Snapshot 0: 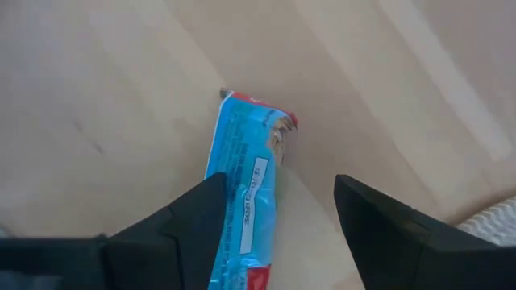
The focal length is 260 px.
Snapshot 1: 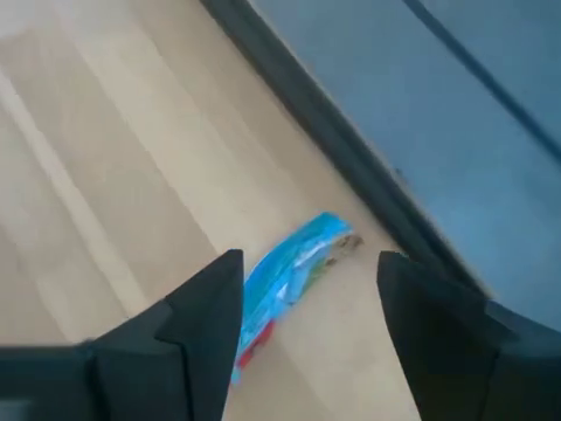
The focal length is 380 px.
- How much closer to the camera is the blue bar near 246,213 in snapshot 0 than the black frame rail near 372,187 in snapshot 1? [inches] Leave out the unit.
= 5.8
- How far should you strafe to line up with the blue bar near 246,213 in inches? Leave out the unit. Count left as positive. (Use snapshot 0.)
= +0.6
